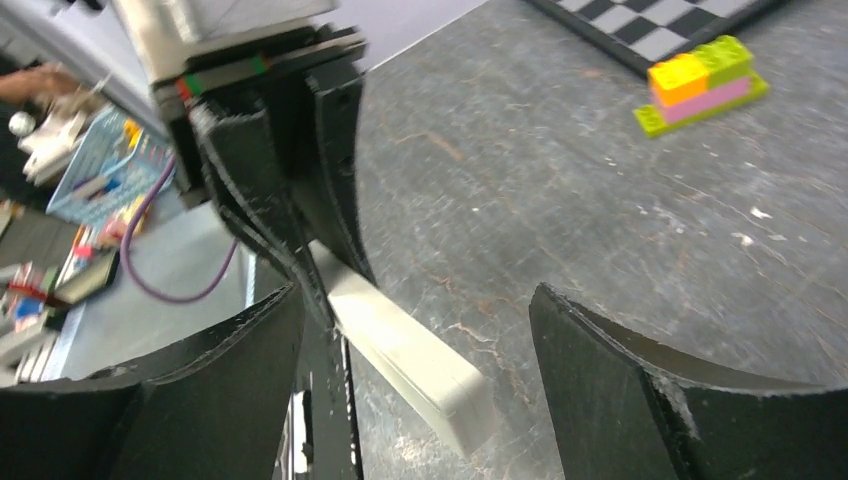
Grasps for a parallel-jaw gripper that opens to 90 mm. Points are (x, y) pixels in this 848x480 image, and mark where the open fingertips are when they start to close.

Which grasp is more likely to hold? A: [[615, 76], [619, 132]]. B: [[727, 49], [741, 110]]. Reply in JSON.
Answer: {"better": "B", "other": "misses"}

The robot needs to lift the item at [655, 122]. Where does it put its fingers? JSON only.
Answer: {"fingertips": [[639, 84], [706, 121]]}

